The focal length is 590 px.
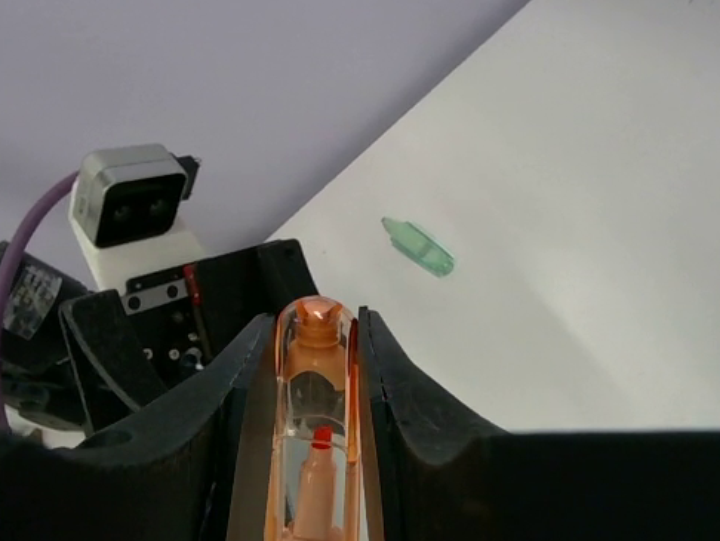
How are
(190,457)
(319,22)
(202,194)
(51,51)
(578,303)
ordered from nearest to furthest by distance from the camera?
(190,457)
(578,303)
(51,51)
(319,22)
(202,194)

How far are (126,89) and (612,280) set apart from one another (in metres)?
0.51

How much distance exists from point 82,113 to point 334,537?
1.918ft

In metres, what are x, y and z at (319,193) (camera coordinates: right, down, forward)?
(-0.050, -0.094, 0.712)

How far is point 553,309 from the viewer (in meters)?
0.45

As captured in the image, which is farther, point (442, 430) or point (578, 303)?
point (578, 303)

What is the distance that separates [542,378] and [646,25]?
35.9 cm

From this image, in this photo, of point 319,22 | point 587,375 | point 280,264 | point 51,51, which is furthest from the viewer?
point 319,22

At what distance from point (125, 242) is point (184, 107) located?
416 mm

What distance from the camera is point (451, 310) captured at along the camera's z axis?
1.672ft

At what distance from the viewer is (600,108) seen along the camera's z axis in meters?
0.53

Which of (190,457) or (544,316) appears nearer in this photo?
(190,457)

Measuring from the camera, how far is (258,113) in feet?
2.20

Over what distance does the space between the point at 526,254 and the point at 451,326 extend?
8.8 cm

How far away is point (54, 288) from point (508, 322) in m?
0.33

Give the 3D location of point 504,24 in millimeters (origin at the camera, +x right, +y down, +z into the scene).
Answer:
(169, -288, 679)

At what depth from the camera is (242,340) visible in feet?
0.40

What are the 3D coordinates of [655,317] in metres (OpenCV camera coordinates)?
(0.202, 0.032, 0.406)

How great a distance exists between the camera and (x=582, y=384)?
1.349 ft

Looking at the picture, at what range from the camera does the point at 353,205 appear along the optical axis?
661mm

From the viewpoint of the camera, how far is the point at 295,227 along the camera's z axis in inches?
27.88

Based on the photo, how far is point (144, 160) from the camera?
257mm

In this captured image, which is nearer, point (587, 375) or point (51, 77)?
point (587, 375)
